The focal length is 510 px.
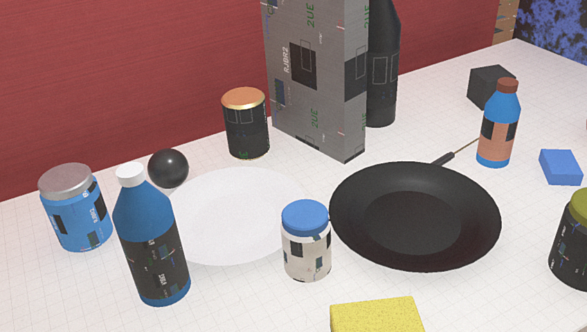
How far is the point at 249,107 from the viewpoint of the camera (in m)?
0.840

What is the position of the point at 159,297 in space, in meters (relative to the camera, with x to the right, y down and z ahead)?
(-0.167, 0.163, 0.640)

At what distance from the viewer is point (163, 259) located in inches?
24.00

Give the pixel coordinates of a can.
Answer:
[246,123]

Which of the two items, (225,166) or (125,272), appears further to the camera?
(225,166)

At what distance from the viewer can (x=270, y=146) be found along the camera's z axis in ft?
3.071

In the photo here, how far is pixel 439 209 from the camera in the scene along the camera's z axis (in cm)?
76.4

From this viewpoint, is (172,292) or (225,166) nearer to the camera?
(172,292)

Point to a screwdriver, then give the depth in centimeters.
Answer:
(450, 155), 86.0 centimeters

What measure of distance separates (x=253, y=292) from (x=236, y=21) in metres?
0.546

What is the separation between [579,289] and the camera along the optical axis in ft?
2.052

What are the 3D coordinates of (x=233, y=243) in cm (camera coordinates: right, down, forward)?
(-8.5, 11.0, 73.2)

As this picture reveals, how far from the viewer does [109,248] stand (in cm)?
74.3

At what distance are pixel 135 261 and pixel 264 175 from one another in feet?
0.930

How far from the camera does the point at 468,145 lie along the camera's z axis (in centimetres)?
89.0

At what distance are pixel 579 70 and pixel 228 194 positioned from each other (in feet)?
2.653

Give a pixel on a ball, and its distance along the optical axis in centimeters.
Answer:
(167, 168), 80.7 centimeters

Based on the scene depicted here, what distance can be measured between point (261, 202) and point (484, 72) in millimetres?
509

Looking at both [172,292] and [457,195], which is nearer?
[172,292]

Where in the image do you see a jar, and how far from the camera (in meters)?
(306,241), 0.621 meters

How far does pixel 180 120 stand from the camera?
3.377 ft
